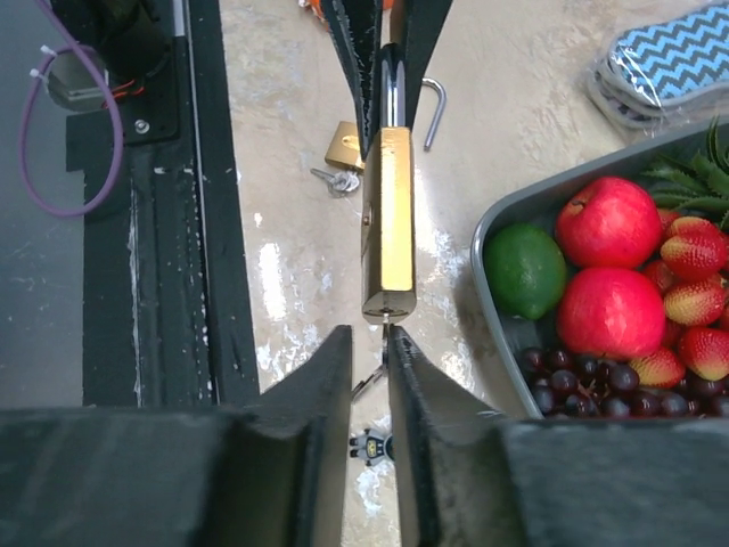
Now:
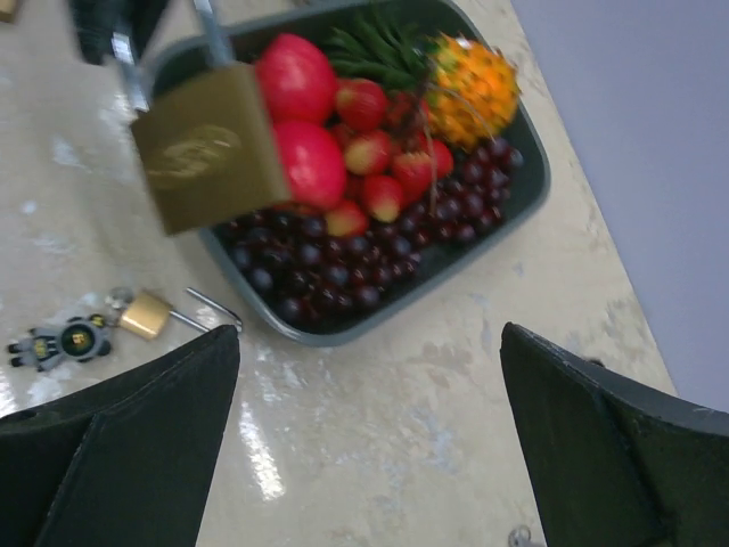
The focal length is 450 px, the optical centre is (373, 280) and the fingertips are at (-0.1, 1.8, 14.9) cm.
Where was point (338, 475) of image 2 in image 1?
out of view
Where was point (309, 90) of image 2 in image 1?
[631, 237]
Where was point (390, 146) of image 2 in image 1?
[722, 297]
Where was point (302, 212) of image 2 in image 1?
[610, 358]
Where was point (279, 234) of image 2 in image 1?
[583, 378]
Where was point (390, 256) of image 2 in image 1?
[708, 414]
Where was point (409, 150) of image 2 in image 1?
out of view
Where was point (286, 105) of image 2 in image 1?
[604, 251]
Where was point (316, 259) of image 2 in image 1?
[625, 416]
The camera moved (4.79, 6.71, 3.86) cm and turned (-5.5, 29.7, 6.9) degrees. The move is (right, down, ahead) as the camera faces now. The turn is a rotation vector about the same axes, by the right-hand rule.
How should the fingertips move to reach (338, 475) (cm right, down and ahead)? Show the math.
Same point in image 1: out of view, so can't triangulate
Depth by eye ≈ 36.8 cm
Right of the camera ≈ -2.9 cm
Down from the camera ≈ 16.1 cm
From the fingertips = (right, down, depth) − fingertips = (-2.9, 16.1, 36.8) − (-0.1, 1.8, 14.9) = (-2.8, 14.3, 21.9) cm
Would closing now pinch that exact spot? no
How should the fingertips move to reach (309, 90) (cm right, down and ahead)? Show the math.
Same point in image 1: (631, 237)
Lens distortion: small
With the camera's turn undone = (631, 237) rotated by (5.5, -29.7, -6.9) degrees = (368, 187)
Parallax in y = 187 − 90 = 97 px
Pixels from centre = 187 − 280 = -93 px
Depth = (focal length × move down − pixels from centre × move ahead) / parallax = (450 × 6.71 − (-93) × 3.86) / 97 = (3019.5 − (-358.98)) / 97 = 3378.48 / 97 = 34.8 cm
Right of the camera = (x − centre x) × depth / focal length = (309 − 373) × 34.8 / 450 = -4.9 cm
Down from the camera = (y − centre y) × depth / focal length = (90 − 280) × 34.8 / 450 = -14.7 cm
From the fingertips = (right, down, depth) − fingertips = (-4.9, -14.7, 34.8) − (-0.1, 1.8, 14.9) = (-4.8, -16.5, 19.9) cm
Would closing now pinch that exact spot? no
